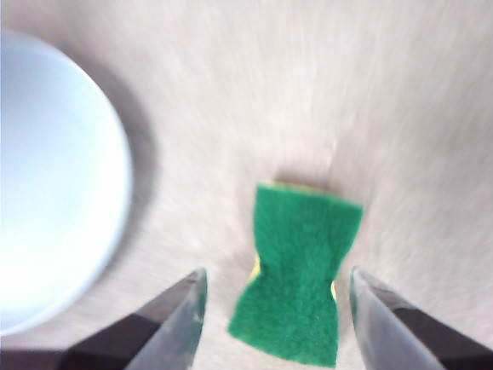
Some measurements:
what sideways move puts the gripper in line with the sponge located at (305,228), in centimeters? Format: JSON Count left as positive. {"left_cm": -1.5}
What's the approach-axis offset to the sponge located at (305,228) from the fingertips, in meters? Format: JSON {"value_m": 0.104}
